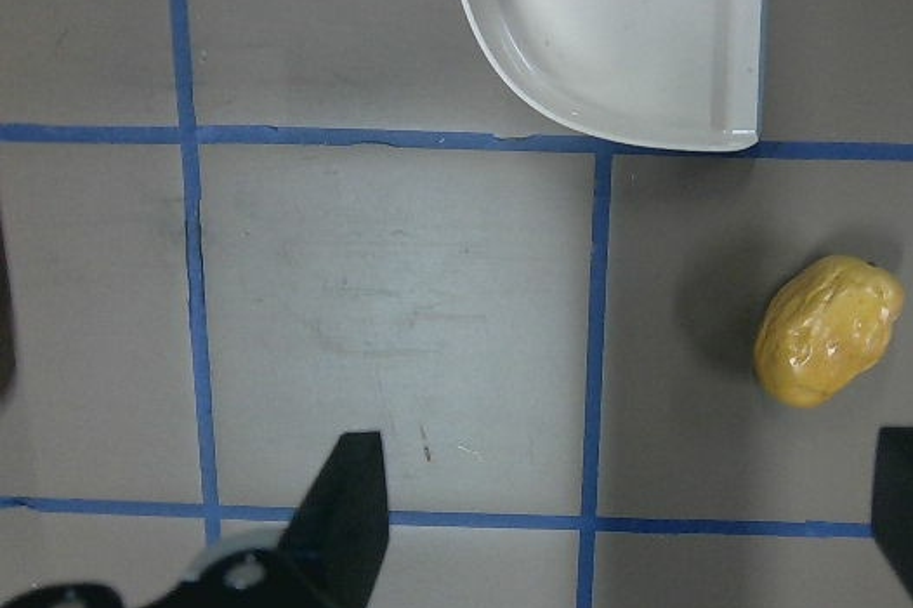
Q1. Is the potato more than 0.03 metres wide, edge to edge?
A1. Yep

Q2. What's the biggest dimension of the potato?
A2. I'd put the potato at 0.095 metres.

